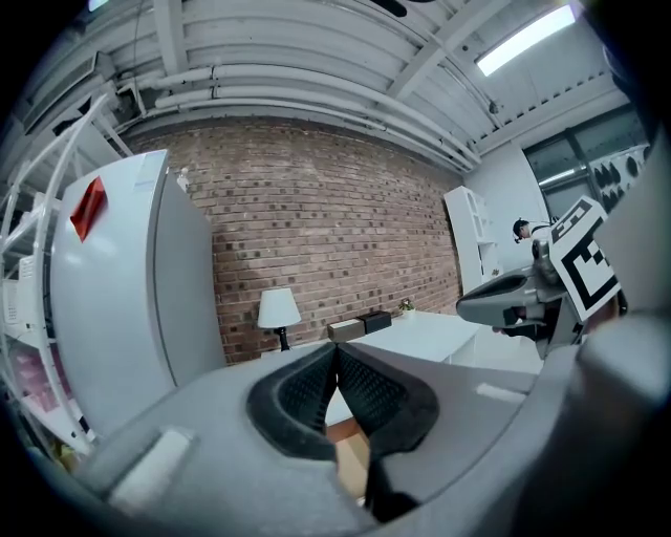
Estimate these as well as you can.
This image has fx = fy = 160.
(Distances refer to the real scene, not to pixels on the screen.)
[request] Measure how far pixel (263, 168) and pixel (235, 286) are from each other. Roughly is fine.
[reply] Approx. 835mm.
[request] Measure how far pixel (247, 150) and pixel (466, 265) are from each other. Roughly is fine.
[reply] Approx. 2374mm.
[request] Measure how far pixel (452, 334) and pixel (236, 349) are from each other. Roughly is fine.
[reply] Approx. 1228mm.
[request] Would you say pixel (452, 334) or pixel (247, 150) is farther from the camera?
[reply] Pixel (247, 150).
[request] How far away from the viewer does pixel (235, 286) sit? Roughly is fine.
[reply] Approx. 833mm.
